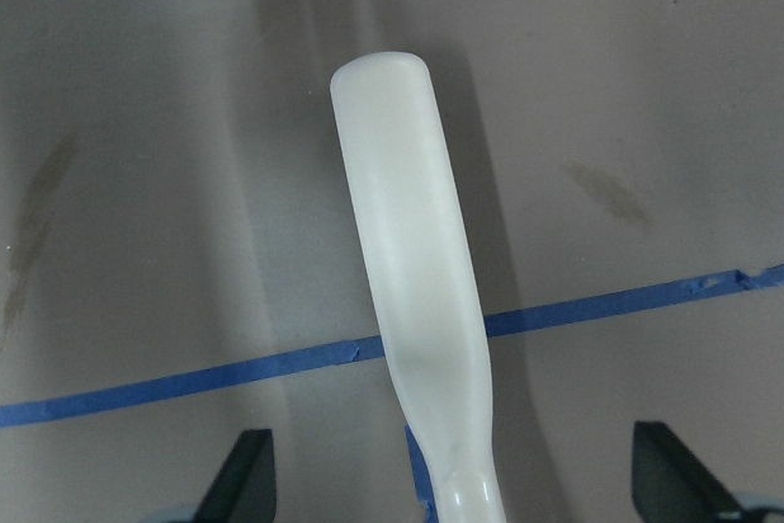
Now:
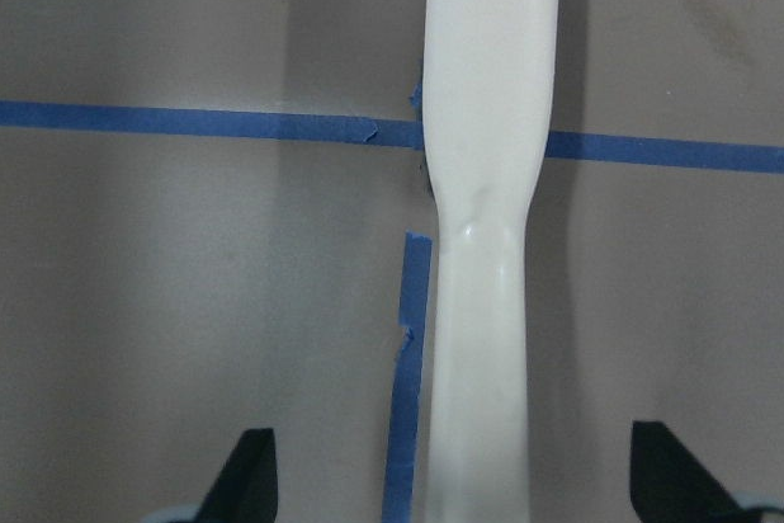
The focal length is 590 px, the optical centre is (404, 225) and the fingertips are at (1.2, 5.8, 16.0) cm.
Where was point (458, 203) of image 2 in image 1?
[439, 459]
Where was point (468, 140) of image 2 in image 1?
[435, 405]
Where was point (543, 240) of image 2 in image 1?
[511, 406]
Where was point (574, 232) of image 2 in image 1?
[535, 395]
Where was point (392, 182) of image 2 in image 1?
[382, 388]
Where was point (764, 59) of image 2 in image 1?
[653, 209]
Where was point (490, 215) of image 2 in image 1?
[466, 468]
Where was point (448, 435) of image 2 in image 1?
out of view
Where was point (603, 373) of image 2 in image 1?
[588, 504]
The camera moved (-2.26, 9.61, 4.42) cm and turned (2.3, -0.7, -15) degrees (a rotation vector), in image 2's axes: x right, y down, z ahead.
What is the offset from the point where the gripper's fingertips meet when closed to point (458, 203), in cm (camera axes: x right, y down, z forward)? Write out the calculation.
Same point in image 1: (439, 459)
Lens distortion: small
Without the rotation = (439, 459) rotated by (-2.3, 0.7, 15) degrees = (381, 489)
Shift in y = 489 − 203 = 286 px
Pixels from centre = 489 − 225 = 264 px
Depth = (focal length × move down − pixels from centre × move ahead) ÷ shift = (590 × 9.61 − 264 × 4.42) ÷ 286 = (5669.9 − 1166.88) ÷ 286 = 4503.02 ÷ 286 = 15.7 cm
Right of the camera = (x − centre x) × depth ÷ focal length = (458 − 404) × 15.7 ÷ 590 = 1.4 cm
Down from the camera = (y − centre y) × depth ÷ focal length = (203 − 225) × 15.7 ÷ 590 = -0.6 cm
From the fingertips = (right, down, depth) − fingertips = (1.4, -0.6, 15.7) − (1.2, 5.8, 16.0) = (0.2, -6.4, -0.3) cm
Is that point where the fingertips would close? no
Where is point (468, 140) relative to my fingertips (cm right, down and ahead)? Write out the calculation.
Same point in image 1: (435, 405)
Lens distortion: small
Without the rotation = (435, 405) rotated by (-2.3, 0.7, 15) degrees = (391, 434)
Shift in y = 434 − 140 = 294 px
Pixels from centre = 434 − 225 = 209 px
Depth = (focal length × move down − pixels from centre × move ahead) ÷ shift = (590 × 9.61 − 209 × 4.42) ÷ 294 = (5669.9 − 923.78) ÷ 294 = 4746.12 ÷ 294 = 16.1 cm
Right of the camera = (x − centre x) × depth ÷ focal length = (468 − 404) × 16.1 ÷ 590 = 1.7 cm
Down from the camera = (y − centre y) × depth ÷ focal length = (140 − 225) × 16.1 ÷ 590 = -2.3 cm
From the fingertips = (right, down, depth) − fingertips = (1.7, -2.3, 16.1) − (1.2, 5.8, 16.0) = (0.5, -8.1, 0.1) cm
Is that point where the fingertips would close? no
